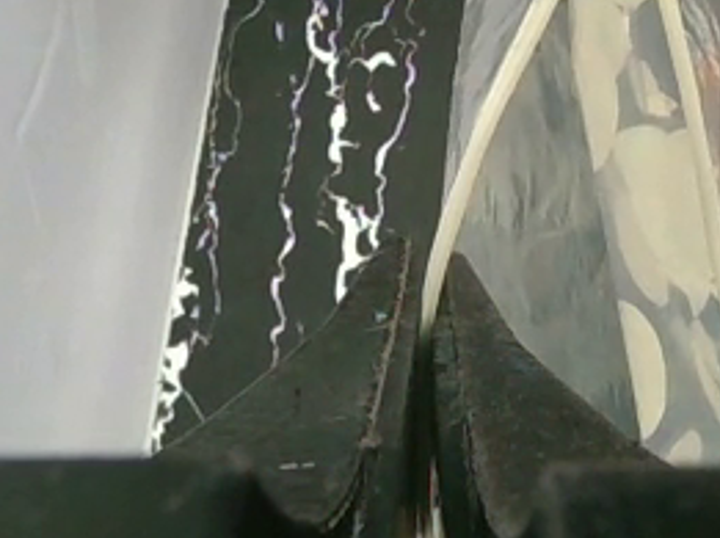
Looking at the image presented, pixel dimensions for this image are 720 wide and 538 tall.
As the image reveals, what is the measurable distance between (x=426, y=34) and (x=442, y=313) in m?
0.408

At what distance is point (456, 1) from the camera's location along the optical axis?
502 mm

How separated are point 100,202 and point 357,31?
0.154 metres

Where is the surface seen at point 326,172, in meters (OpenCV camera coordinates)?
(-0.015, -0.047, 0.526)

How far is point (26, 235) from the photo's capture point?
20.24 inches

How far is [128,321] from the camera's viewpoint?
1.848 ft

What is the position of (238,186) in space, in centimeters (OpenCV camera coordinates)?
(-6.0, -4.2, 54.9)

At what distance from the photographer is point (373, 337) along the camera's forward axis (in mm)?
108

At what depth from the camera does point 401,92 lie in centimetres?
51.1

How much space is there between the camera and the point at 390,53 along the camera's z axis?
516 mm

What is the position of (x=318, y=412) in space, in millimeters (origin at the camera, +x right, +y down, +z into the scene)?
(-3, 11, 90)

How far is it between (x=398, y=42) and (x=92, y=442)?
9.80 inches

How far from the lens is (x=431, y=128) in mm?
502

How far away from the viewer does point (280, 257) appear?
1.751ft

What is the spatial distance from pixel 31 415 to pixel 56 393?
16mm

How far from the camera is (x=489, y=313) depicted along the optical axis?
0.376ft
